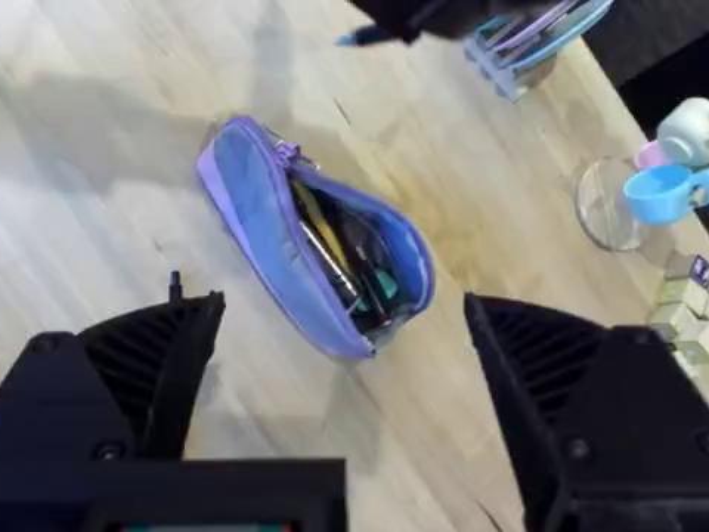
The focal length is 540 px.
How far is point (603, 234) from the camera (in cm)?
57.5
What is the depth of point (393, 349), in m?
0.49
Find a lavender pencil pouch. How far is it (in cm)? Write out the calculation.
Pixel: (251, 164)
Edge pixels: (221, 125), (399, 327)
Apparent span = √((399 - 221)² + (327 - 125)²) = 269 px
True span ≈ 21.4 cm
Depth = focal length × true span / apparent span = 540 × 21.4 / 269 = 43.0 cm
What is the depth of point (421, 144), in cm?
53.4
